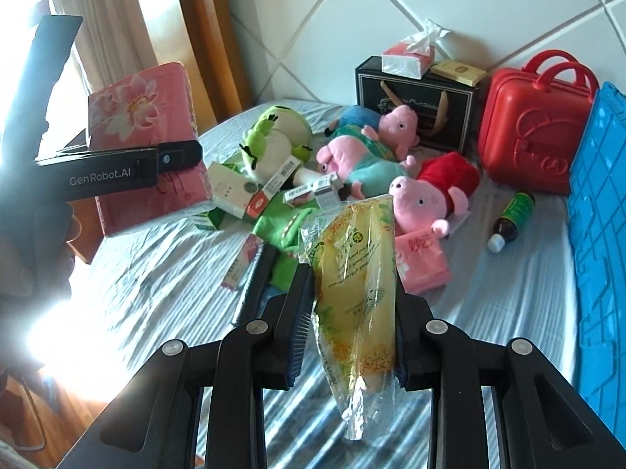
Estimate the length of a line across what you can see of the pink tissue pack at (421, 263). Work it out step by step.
Actual size ≈ 8.7 cm
Edges: (413, 232), (429, 289)
Apparent size = √((429 − 413)² + (289 − 232)²) = 59 px
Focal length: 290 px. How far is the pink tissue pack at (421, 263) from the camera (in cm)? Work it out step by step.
Distance from the camera = focal length × actual size / apparent size = 290 × 8.7 / 59 = 42.8 cm
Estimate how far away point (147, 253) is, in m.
0.511
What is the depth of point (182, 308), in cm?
42.4
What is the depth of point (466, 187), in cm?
48.3
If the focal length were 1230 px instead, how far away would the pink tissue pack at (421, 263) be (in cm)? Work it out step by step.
Distance from the camera = focal length × actual size / apparent size = 1230 × 8.7 / 59 = 181.4 cm
